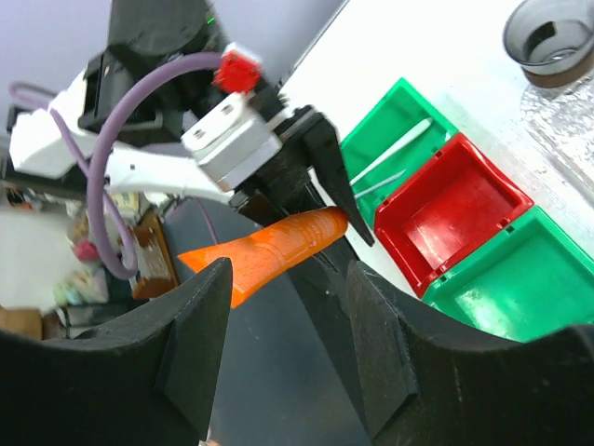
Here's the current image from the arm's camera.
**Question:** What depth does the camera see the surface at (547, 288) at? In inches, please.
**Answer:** about 16.5 in

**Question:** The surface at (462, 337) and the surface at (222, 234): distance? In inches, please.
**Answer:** about 30.7 in

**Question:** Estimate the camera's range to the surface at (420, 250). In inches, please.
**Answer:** about 20.7 in

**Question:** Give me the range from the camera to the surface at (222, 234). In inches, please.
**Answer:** about 32.4 in

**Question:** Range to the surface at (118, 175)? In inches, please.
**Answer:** about 19.5 in

